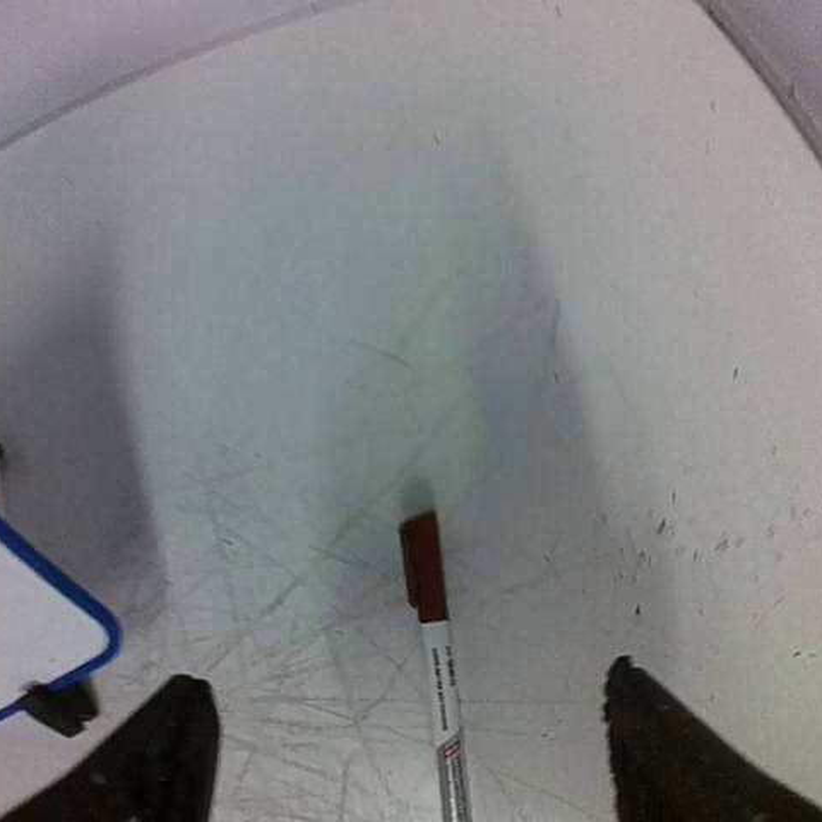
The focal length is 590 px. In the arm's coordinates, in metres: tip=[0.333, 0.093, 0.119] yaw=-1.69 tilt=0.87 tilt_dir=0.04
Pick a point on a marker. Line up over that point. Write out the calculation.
Marker: pixel (432, 660)
Spot straight below the gripper: (474, 676)
Offset right in the picture ≈ -0.016 m
Offset up in the picture ≈ 0.007 m
Picture right, in the arm's axes = (cos(yaw), sin(yaw)) = (cos(-1.69), sin(-1.69)) = (-0.119, -0.993)
Picture up, in the arm's axes = (-sin(yaw), cos(yaw)) = (0.993, -0.119)
Move = offset right × picture right + offset up × picture up = -0.016 × (-0.119, -0.993) + 0.007 × (0.993, -0.119) = (0.009, 0.015) m
Goal = tip + move = (0.333, 0.093) + (0.009, 0.015) = (0.342, 0.108) m
Length of the move = √(0.009² + 0.015²) = 0.017 m
Lined up before moving (within 0.02 m)? 0.017 < 0.02, so yes
